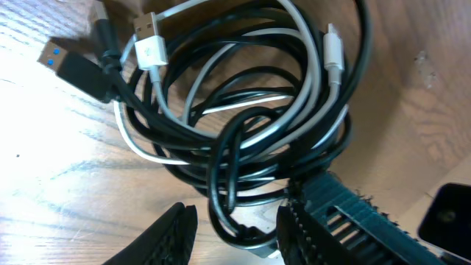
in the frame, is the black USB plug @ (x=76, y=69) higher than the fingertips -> yes
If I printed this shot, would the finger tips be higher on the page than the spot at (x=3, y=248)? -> yes
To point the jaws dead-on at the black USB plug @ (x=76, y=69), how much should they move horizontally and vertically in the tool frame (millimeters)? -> left 73, up 51
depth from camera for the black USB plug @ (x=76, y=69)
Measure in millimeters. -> 108
